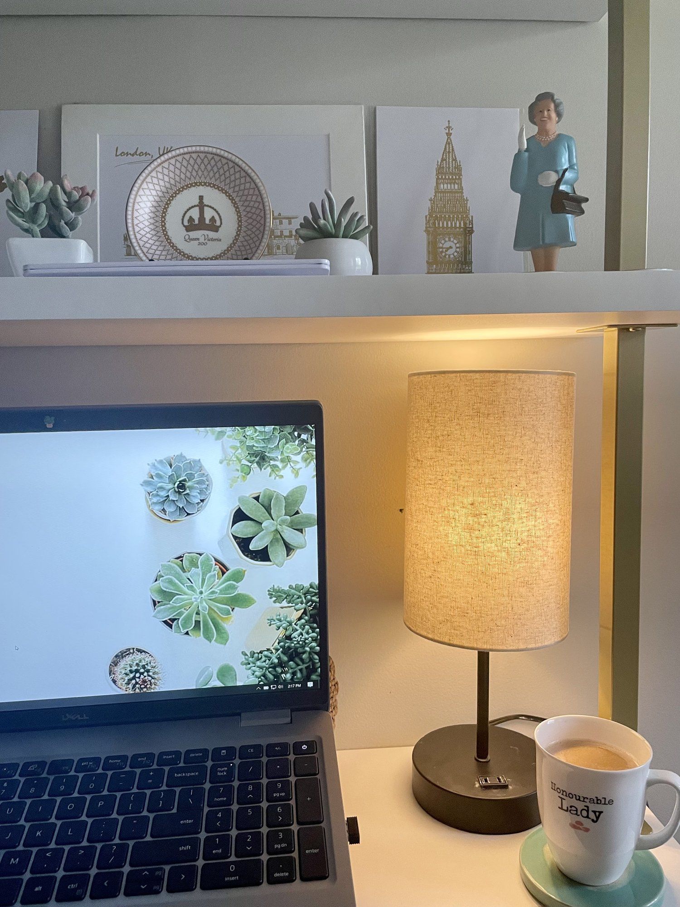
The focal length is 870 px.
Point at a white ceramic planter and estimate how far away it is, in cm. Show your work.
Position in the image: (45, 252)
Endpoints: (7, 253), (91, 250)
Span in the image = √((91 − 7)² + (253 − 250)²) = 84 px
Actual span ≈ 6.9 cm
Depth = focal length × actual span ÷ span in the image = 870 × 6.9 ÷ 84 = 71.5 cm
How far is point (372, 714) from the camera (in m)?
0.954
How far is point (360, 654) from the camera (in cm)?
94.9
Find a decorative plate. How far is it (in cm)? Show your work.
Position in the image: (197, 207)
Endpoints: (127, 207), (270, 207)
Span in the image = 270 − 127 = 143 px
Actual span ≈ 13.3 cm
Depth = focal length × actual span ÷ span in the image = 870 × 13.3 ÷ 143 = 80.9 cm
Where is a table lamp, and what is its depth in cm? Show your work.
Position in the image: (487, 567)
Endpoints: (479, 831), (494, 371)
Span in the image = √((494 − 479)² + (831 − 371)²) = 460 px
Actual span ≈ 41.1 cm
Depth = focal length × actual span ÷ span in the image = 870 × 41.1 ÷ 460 = 77.7 cm
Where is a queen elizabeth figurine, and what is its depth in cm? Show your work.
Position in the image: (541, 182)
Endpoints: (541, 269), (545, 91)
Span in the image = √((545 − 541)² + (269 − 91)²) = 178 px
Actual span ≈ 16.0 cm
Depth = focal length × actual span ÷ span in the image = 870 × 16.0 ÷ 178 = 78.2 cm
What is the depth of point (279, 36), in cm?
88.8
